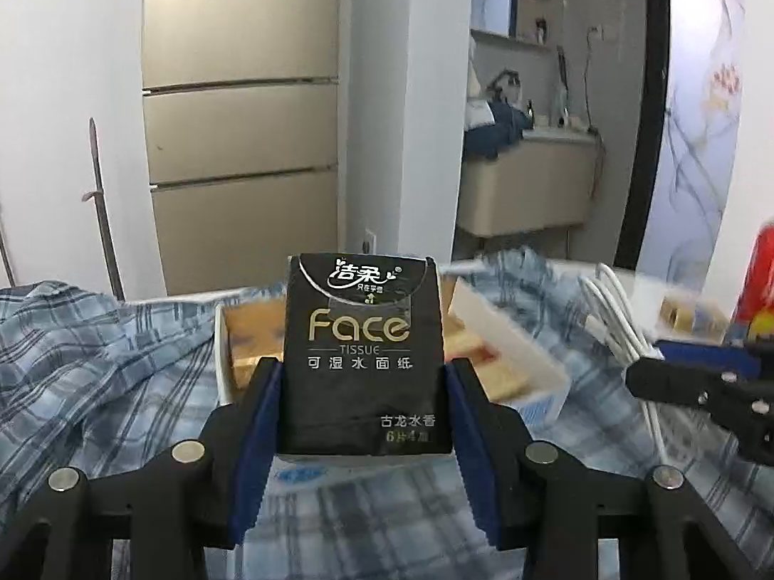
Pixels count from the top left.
Before I do anything, I need to know how wide the black Face tissue pack near (x=362, y=390) is. Give it in cm. Return JSON.
Answer:
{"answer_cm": 4.6}
